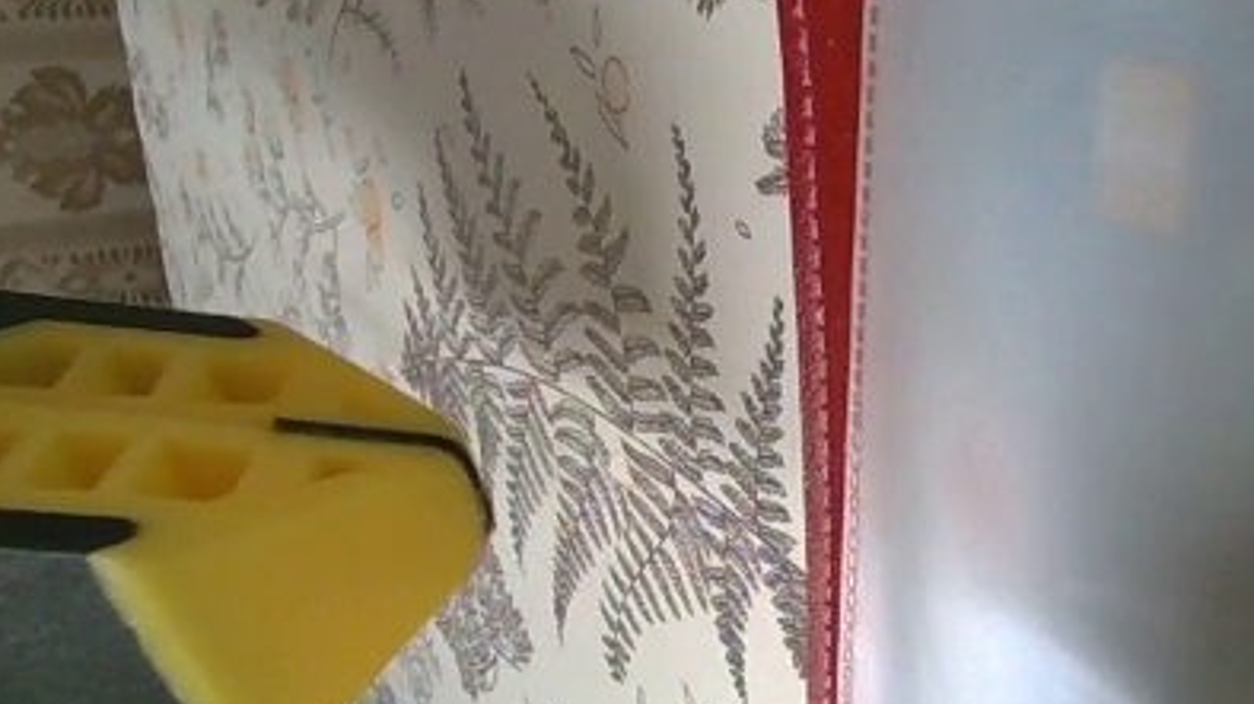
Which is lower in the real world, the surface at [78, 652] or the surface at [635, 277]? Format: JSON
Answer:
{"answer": "surface at [635, 277]"}
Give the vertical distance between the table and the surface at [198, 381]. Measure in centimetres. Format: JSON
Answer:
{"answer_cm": 5.7}
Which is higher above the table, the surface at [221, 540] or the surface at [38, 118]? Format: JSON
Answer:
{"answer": "surface at [221, 540]"}
